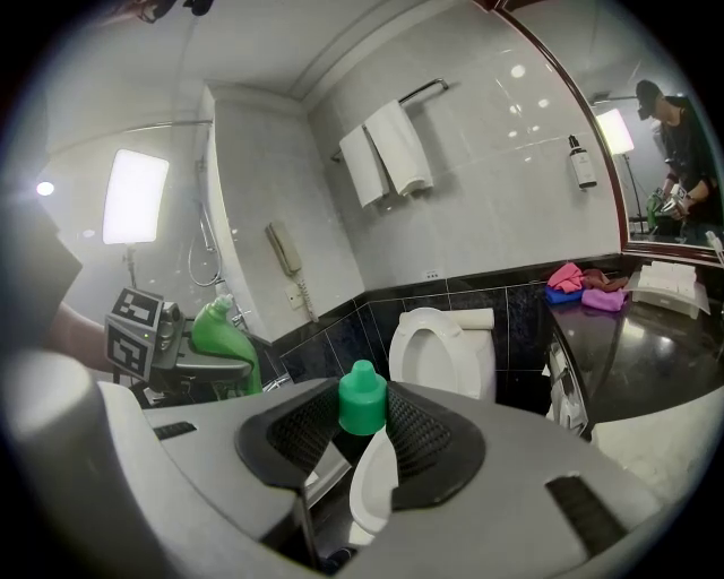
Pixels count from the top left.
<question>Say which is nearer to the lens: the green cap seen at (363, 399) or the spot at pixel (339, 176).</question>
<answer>The green cap seen at (363, 399).</answer>
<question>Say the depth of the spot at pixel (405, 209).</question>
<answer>68.1 centimeters.</answer>
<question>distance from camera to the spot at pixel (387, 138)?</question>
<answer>51.7 centimeters.</answer>
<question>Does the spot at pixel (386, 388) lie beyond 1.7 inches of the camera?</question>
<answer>Yes.</answer>
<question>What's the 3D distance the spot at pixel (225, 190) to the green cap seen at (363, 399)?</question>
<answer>80.5 centimeters.</answer>
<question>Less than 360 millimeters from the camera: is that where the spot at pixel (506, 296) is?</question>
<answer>No.</answer>
